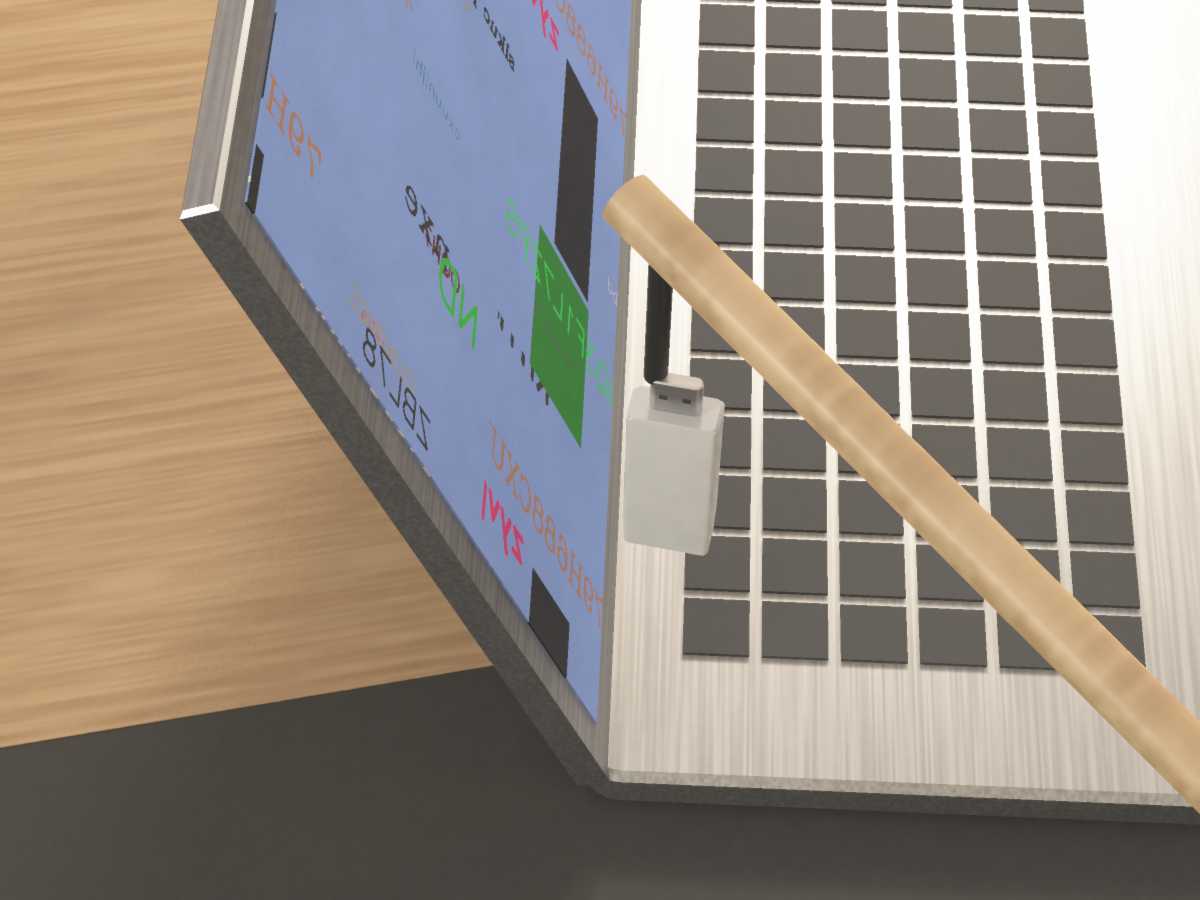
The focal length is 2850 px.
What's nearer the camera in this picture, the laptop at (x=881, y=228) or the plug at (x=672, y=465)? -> The plug
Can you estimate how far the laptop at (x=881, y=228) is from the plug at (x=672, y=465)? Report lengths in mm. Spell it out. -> Three hundred thirty-four millimetres
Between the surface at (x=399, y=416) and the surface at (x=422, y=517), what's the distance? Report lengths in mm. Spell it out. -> Twenty-two millimetres
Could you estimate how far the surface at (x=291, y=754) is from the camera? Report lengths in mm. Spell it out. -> Six hundred eighty millimetres
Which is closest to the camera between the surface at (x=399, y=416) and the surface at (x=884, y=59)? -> The surface at (x=399, y=416)
